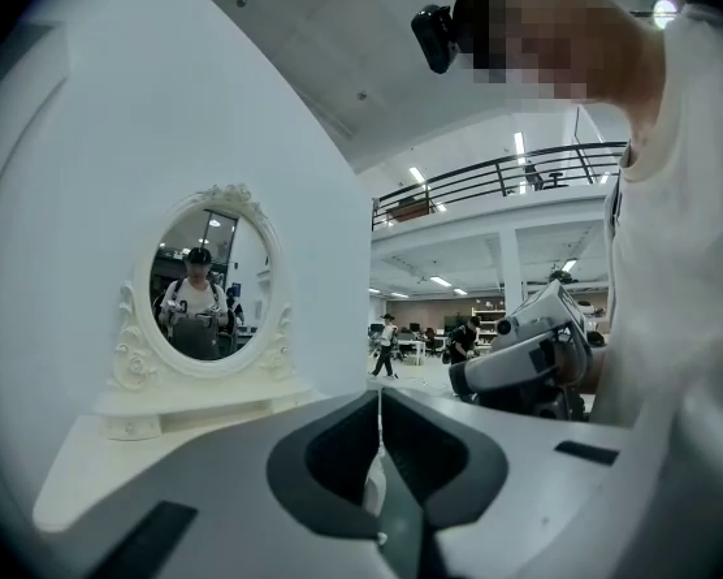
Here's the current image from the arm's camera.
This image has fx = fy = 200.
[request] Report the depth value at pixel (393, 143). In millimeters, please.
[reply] 3831 mm
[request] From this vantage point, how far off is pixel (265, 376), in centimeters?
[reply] 72.6 cm
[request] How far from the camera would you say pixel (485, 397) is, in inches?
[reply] 4.8 in
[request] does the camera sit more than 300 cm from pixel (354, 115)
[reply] yes
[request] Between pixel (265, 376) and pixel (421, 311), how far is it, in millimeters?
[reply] 5447 mm
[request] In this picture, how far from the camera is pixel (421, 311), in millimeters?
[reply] 5699 mm
